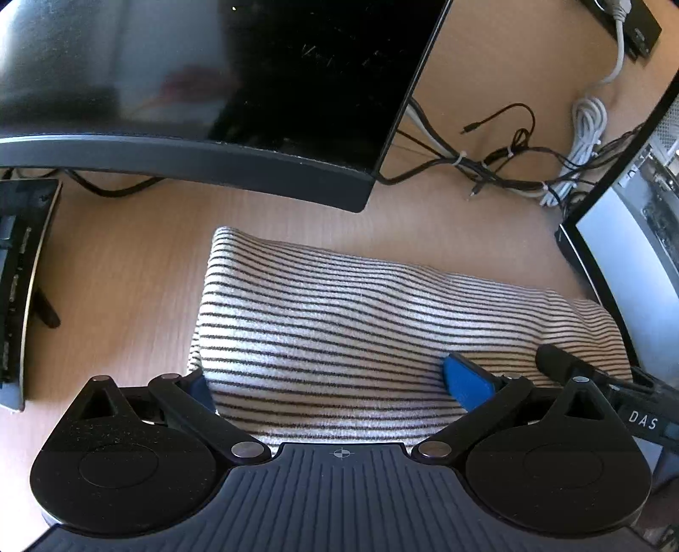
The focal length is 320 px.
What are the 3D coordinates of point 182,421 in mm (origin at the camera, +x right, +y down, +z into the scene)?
(-40, 37, 68)

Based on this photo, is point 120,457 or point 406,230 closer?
point 120,457

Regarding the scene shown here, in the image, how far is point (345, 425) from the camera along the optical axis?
4.77 inches

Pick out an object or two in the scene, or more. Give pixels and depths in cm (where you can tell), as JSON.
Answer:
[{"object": "dark monitor", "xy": [211, 85]}, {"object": "wooden desk", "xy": [127, 263], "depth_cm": 19.7}]

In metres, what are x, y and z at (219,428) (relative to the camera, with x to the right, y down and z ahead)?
(-0.029, 0.037, 0.067)

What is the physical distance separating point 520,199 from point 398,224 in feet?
0.69

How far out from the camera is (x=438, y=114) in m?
0.28

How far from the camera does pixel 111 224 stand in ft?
0.68

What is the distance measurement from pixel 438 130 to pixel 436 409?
0.912 ft

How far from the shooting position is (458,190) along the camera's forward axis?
1.046ft

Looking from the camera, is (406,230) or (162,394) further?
(406,230)

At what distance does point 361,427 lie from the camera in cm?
12.2

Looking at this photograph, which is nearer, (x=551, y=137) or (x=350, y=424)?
(x=350, y=424)

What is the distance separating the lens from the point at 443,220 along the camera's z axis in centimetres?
29.4

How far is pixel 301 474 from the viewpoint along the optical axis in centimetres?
5.2

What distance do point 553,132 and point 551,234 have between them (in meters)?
0.13

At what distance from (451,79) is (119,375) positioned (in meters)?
0.37

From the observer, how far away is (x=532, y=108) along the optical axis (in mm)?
269
